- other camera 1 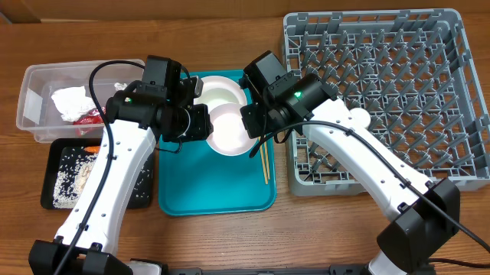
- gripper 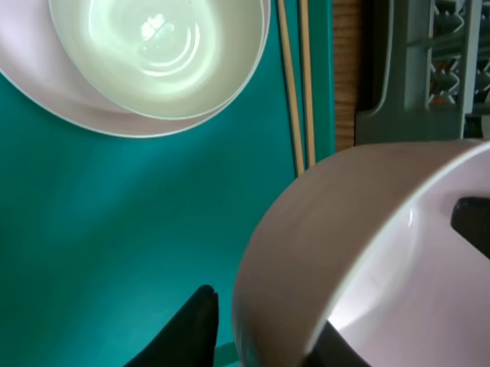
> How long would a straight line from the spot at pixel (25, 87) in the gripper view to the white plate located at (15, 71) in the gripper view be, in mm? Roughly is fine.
10 millimeters
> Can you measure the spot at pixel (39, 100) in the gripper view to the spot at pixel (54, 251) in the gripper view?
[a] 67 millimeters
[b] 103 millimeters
b
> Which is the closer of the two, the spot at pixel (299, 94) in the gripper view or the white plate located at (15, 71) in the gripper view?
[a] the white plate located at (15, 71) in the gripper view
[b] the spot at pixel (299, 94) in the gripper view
a
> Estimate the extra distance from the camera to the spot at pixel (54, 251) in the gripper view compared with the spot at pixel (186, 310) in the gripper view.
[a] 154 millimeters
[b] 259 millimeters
a
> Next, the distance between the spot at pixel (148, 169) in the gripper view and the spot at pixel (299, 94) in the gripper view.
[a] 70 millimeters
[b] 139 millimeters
b
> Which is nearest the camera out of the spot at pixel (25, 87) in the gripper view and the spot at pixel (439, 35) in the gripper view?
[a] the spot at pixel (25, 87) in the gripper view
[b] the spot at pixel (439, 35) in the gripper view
a
